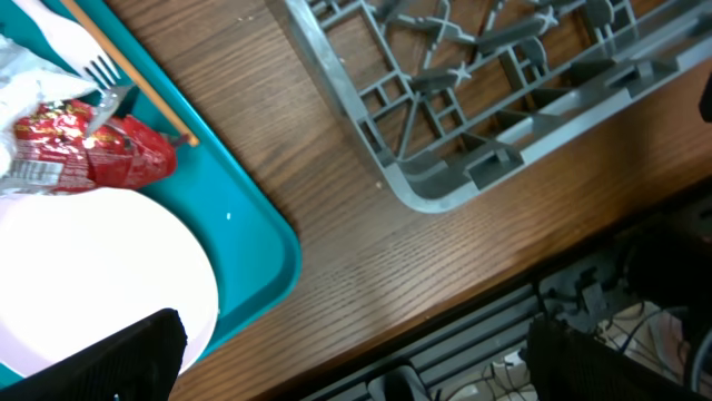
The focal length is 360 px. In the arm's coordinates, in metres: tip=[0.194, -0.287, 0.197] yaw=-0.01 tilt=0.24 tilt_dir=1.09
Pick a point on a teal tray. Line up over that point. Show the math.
Teal tray: pixel (211, 195)
Where the gripper would land: (328, 180)
Error right in the picture ~ -0.092 m
Error up in the picture ~ -0.011 m
Picture right, in the arm's axes = (cos(yaw), sin(yaw)) = (cos(-0.01), sin(-0.01)) = (1.000, -0.010)
Picture up, in the arm's axes = (-sin(yaw), cos(yaw)) = (0.010, 1.000)
Move = error right * picture right + error up * picture up = -0.092 * (1.000, -0.010) + (-0.011) * (0.010, 1.000) = (-0.092, -0.010) m
Goal = tip + move = (0.194, -0.287) + (-0.092, -0.010) = (0.102, -0.297) m
Length of the move = sqrt((-0.092)**2 + (-0.010)**2) = 0.093 m
Already lined up (within 0.02 m)? 0.093 >= 0.02, so no
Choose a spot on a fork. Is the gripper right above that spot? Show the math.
Fork: pixel (75, 46)
Where the gripper would land: (328, 180)
Error right in the picture ~ -0.171 m
Error up in the picture ~ 0.096 m
Picture right, in the arm's axes = (cos(yaw), sin(yaw)) = (cos(-0.01), sin(-0.01)) = (1.000, -0.010)
Picture up, in the arm's axes = (-sin(yaw), cos(yaw)) = (0.010, 1.000)
Move = error right * picture right + error up * picture up = -0.171 * (1.000, -0.010) + 0.096 * (0.010, 1.000) = (-0.170, 0.098) m
Goal = tip + move = (0.194, -0.287) + (-0.170, 0.098) = (0.024, -0.189) m
Length of the move = sqrt((-0.170)**2 + 0.098**2) = 0.196 m
Lined up (within 0.02 m)? 0.196 >= 0.02, so no
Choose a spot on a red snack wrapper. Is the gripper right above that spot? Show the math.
Red snack wrapper: pixel (68, 163)
Where the gripper would land: (328, 180)
Error right in the picture ~ -0.181 m
Error up in the picture ~ 0.018 m
Picture right, in the arm's axes = (cos(yaw), sin(yaw)) = (cos(-0.01), sin(-0.01)) = (1.000, -0.010)
Picture up, in the arm's axes = (-sin(yaw), cos(yaw)) = (0.010, 1.000)
Move = error right * picture right + error up * picture up = -0.181 * (1.000, -0.010) + 0.018 * (0.010, 1.000) = (-0.181, 0.020) m
Goal = tip + move = (0.194, -0.287) + (-0.181, 0.020) = (0.013, -0.267) m
Length of the move = sqrt((-0.181)**2 + 0.020**2) = 0.182 m
Lined up (within 0.02 m)? 0.182 >= 0.02, so no
